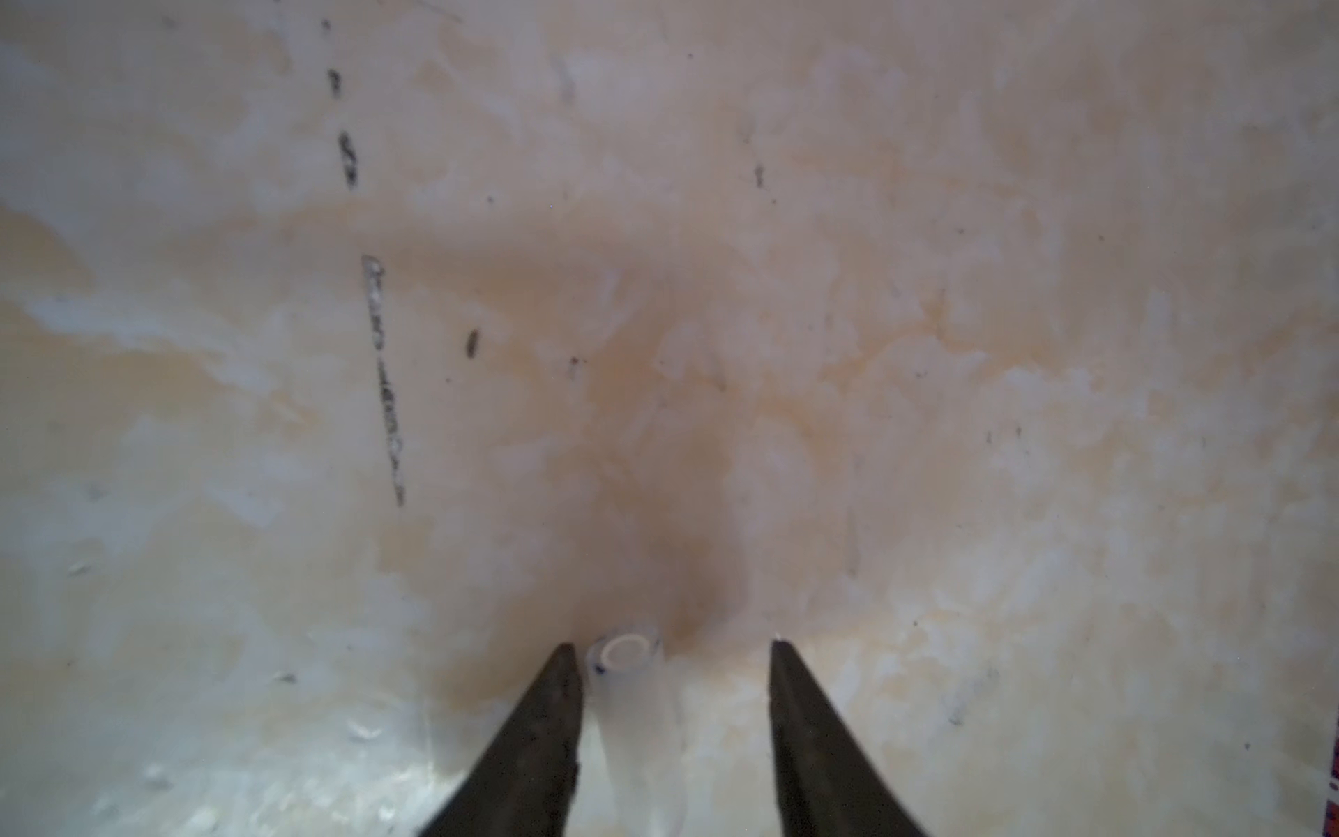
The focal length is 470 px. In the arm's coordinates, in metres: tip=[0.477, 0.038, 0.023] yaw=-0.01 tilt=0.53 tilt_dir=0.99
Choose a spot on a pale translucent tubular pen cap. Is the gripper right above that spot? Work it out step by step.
Pale translucent tubular pen cap: at (632, 689)
Spot straight below the gripper: (665, 657)
Error right in the picture ≈ -0.007 m
Error up in the picture ≈ -0.004 m
Picture right, in the arm's axes = (cos(yaw), sin(yaw)) = (cos(-0.01), sin(-0.01)) = (1.000, -0.010)
Picture up, in the arm's axes = (-sin(yaw), cos(yaw)) = (0.010, 1.000)
Move = error right * picture right + error up * picture up = -0.007 * (1.000, -0.010) + (-0.004) * (0.010, 1.000) = (-0.007, -0.004) m
New position = tip + move = (0.477, 0.038) + (-0.007, -0.004) = (0.470, 0.034) m
Distance to move = sqrt((-0.007)^2 + (-0.004)^2) = 0.008 m
Lined up (within 0.02 m)? 0.008 < 0.02, so yes
